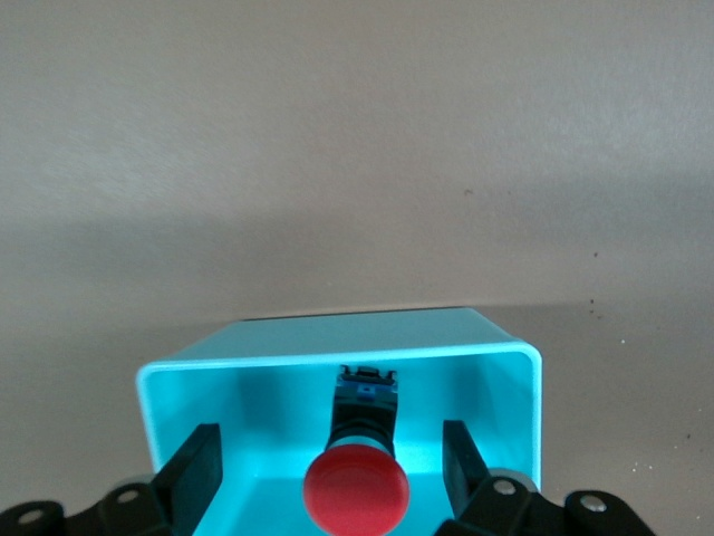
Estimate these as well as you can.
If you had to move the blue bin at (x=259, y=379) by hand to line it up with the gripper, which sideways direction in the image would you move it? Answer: right
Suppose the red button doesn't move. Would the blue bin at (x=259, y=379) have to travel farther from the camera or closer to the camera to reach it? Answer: closer
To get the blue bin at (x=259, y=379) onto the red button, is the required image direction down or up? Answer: down
